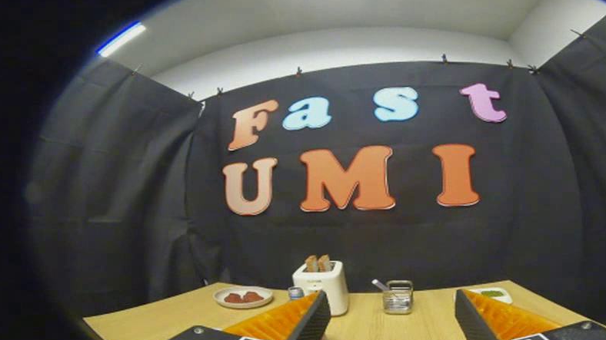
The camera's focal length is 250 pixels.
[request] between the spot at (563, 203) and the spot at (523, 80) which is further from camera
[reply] the spot at (523, 80)
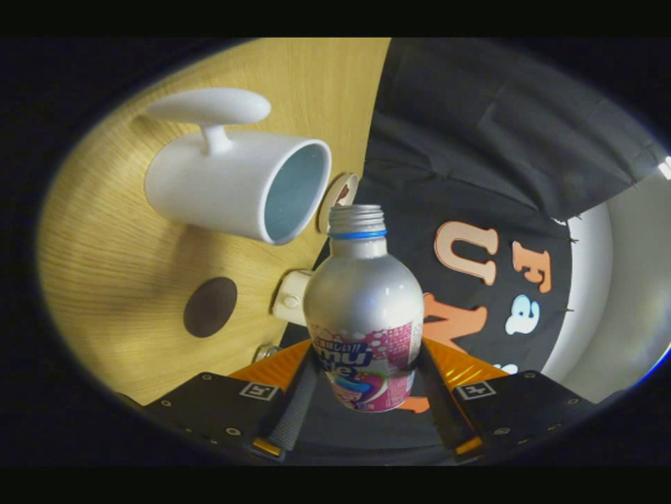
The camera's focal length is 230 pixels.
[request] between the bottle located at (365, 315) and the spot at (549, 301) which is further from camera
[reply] the spot at (549, 301)
